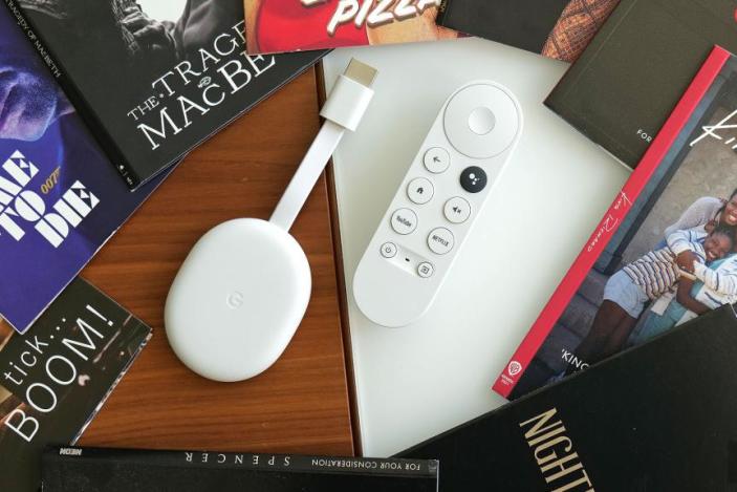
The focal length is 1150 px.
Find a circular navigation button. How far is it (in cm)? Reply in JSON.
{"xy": [482, 121], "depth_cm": 51.9}
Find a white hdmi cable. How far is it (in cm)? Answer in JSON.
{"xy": [328, 136], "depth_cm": 52.0}
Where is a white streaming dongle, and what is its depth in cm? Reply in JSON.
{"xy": [256, 264], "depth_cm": 50.7}
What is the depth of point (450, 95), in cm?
53.1
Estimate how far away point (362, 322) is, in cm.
53.0
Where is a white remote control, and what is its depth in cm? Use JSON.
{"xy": [437, 205], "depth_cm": 51.8}
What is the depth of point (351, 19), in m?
0.524
